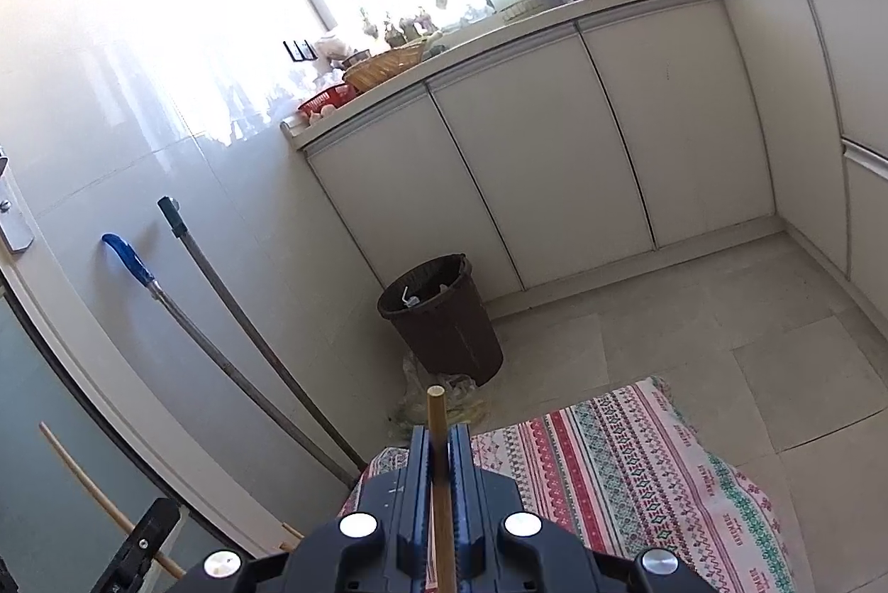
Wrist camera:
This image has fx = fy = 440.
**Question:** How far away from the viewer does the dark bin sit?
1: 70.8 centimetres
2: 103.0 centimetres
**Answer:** 2: 103.0 centimetres

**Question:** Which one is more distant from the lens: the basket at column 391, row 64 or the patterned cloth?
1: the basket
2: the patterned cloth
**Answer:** 1: the basket

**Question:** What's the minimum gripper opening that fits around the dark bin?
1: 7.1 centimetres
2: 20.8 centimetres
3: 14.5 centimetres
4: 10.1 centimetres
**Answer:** 2: 20.8 centimetres

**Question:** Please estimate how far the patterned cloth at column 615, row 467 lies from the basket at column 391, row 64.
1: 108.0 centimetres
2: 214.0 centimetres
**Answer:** 1: 108.0 centimetres

